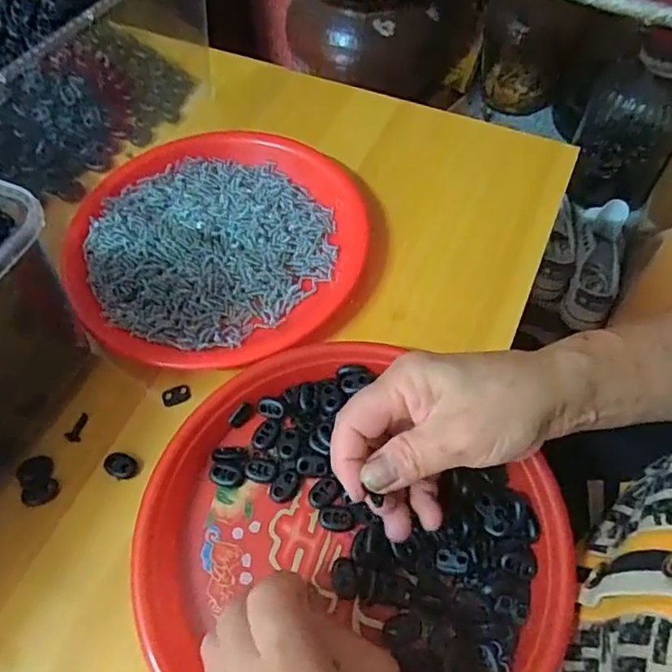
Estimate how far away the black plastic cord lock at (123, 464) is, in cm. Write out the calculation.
Edges: (103, 466), (140, 466)
Physical span ≈ 2.4 cm
Apparent span = 140 - 103 = 37 px
Focal length ≈ 560 px
Depth = focal length * physical span / apparent span = 560 * 2.4 / 37 = 36.3 cm
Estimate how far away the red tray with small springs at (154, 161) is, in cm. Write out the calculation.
Edges: (60, 250), (368, 250)
Physical span ≈ 24.1 cm
Apparent span = 368 - 60 = 308 px
Depth = focal length * physical span / apparent span = 560 * 24.1 / 308 = 43.8 cm
